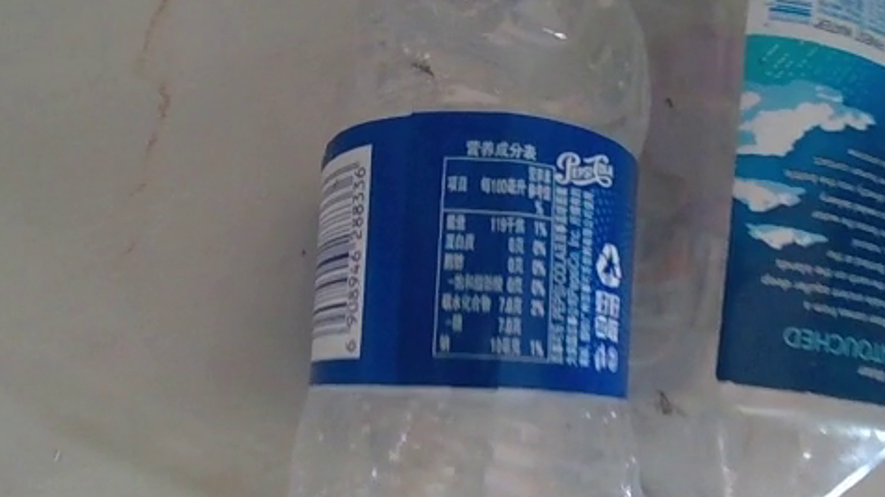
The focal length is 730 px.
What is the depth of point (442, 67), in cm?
11.5
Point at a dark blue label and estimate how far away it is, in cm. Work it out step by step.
Location: (817, 319)
Opposite edges: (813, 392), (844, 52)
Apparent size = √((844 - 813)² + (392 - 52)²) = 341 px
Actual size ≈ 6.1 cm
Depth = focal length × actual size / apparent size = 730 × 6.1 / 341 = 13.1 cm
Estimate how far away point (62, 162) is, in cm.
14.0
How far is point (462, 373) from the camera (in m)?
0.103
